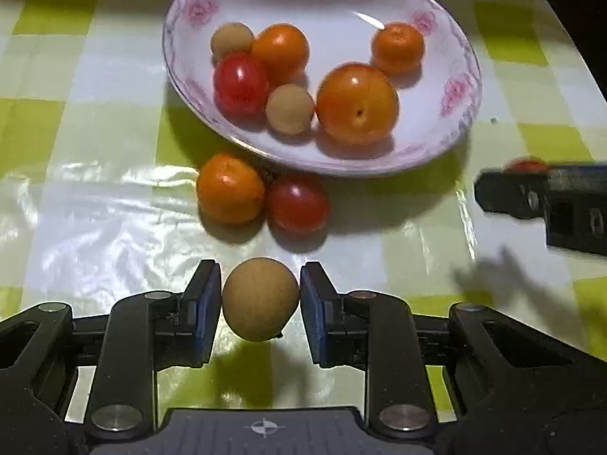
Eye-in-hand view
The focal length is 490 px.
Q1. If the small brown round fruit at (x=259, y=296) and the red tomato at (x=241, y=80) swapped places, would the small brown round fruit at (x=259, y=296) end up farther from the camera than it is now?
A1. Yes.

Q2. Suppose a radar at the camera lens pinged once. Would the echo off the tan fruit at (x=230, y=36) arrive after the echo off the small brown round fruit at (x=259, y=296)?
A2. Yes.

